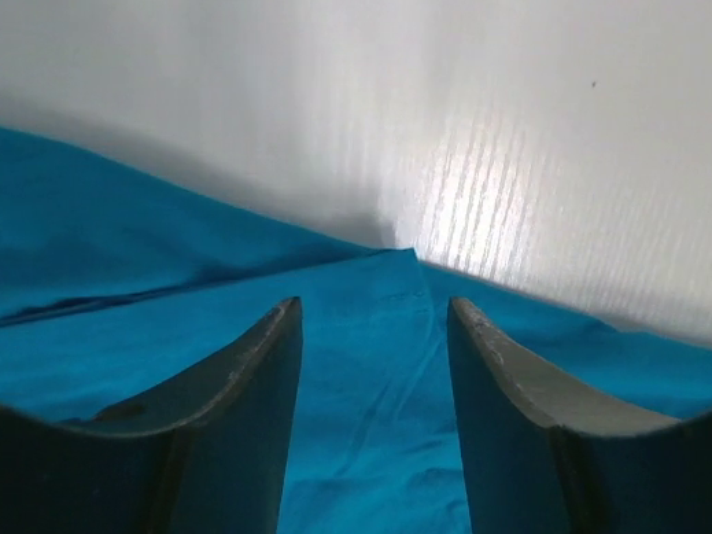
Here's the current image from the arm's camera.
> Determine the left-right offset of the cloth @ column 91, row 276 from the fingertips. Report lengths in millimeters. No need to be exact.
87 mm left.
